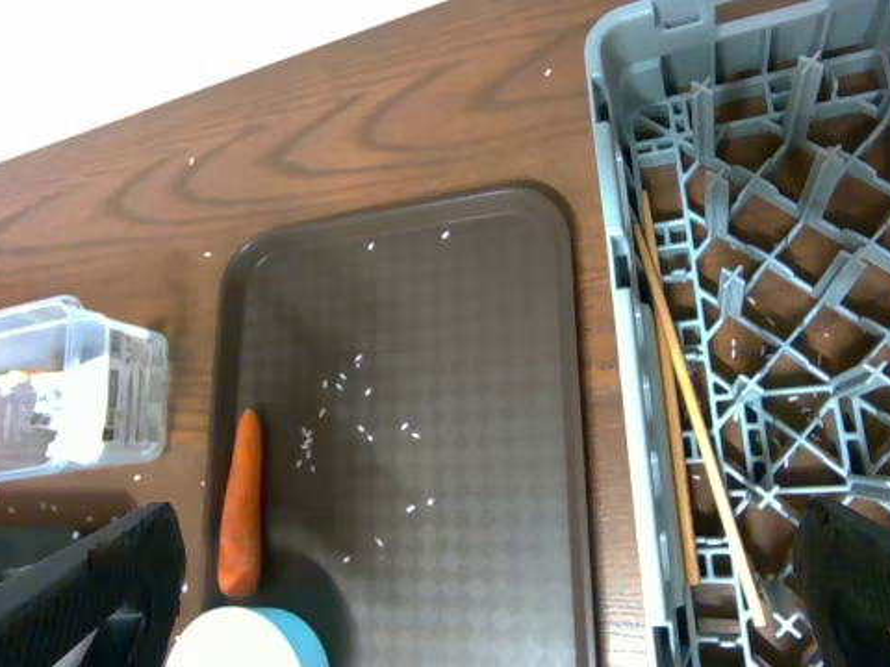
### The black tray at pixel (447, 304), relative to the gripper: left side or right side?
left

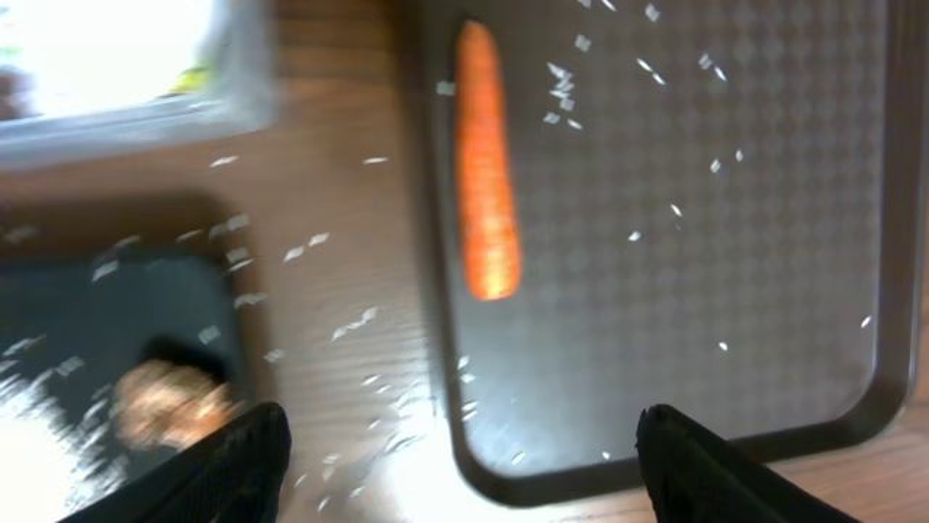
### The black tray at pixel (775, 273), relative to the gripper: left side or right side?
right

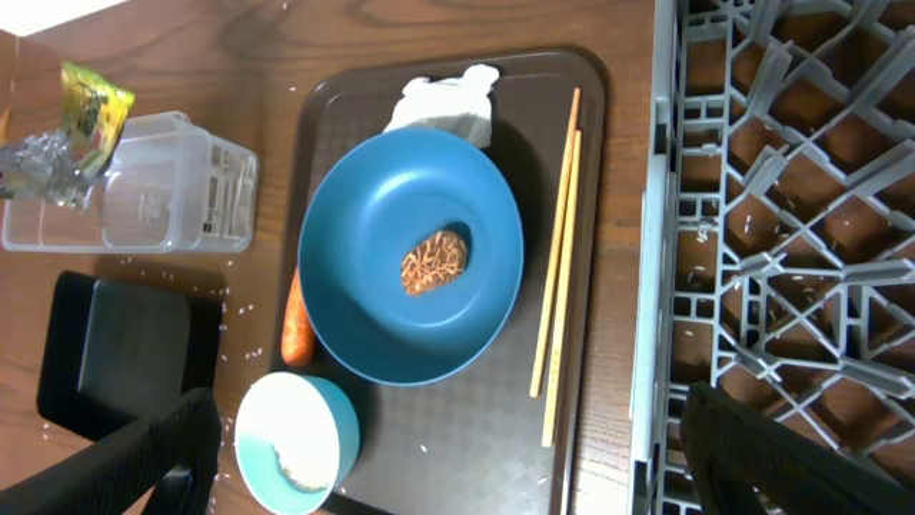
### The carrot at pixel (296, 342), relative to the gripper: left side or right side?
left

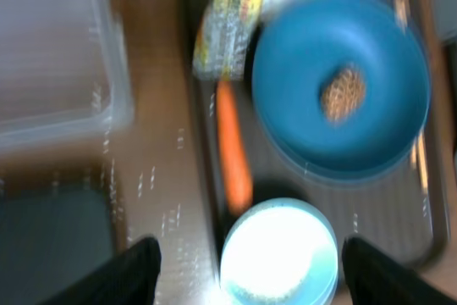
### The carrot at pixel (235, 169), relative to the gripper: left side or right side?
left

